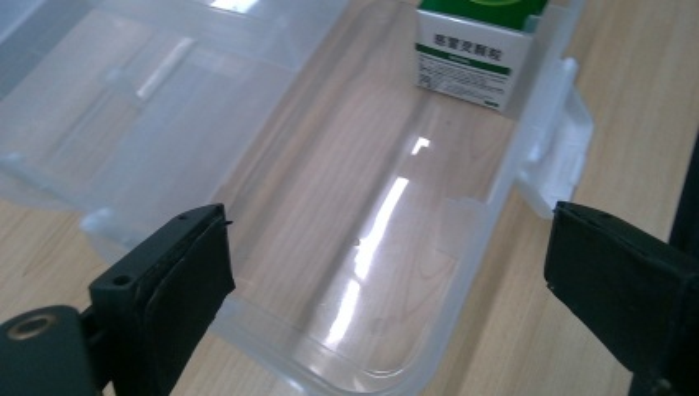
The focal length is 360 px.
I need to know which of the green carton at pixel x=472, y=50 and pixel x=239, y=109 is farther from the camera.
Answer:
Pixel x=239, y=109.
How far away does pixel x=159, y=76 sit from the point where this was shot? Round it. Say it as you would aloud.
Answer:
Fourteen inches.
What depth would a depth sensor at the camera report for pixel x=269, y=164? Round it. Say it as you would aloud.
Answer:
Twelve inches.
What's the depth to pixel x=623, y=80? Round it. Say it as you would aloud.
Answer:
Eleven inches.
